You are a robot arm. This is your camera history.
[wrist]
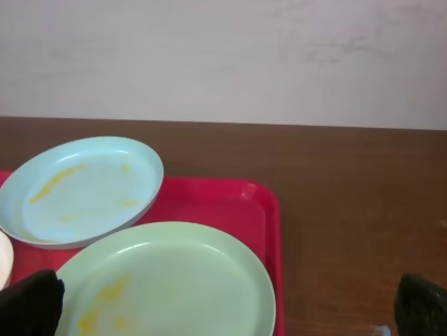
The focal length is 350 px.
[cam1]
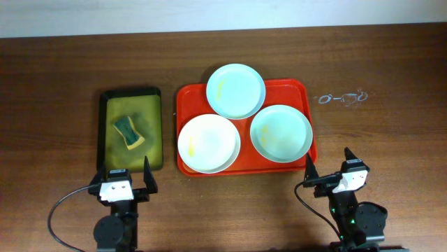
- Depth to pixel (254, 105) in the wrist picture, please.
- Around 61.1 cm
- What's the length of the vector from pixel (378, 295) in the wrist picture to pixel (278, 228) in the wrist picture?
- Around 10.6 cm
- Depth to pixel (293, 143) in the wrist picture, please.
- Around 55.8 cm
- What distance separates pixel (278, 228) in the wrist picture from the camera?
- Around 35.6 cm
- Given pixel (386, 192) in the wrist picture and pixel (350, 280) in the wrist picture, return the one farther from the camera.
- Pixel (386, 192) in the wrist picture
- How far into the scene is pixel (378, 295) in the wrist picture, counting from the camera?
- Around 30.2 cm
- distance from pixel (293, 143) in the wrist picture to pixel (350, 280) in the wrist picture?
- Around 27.8 cm
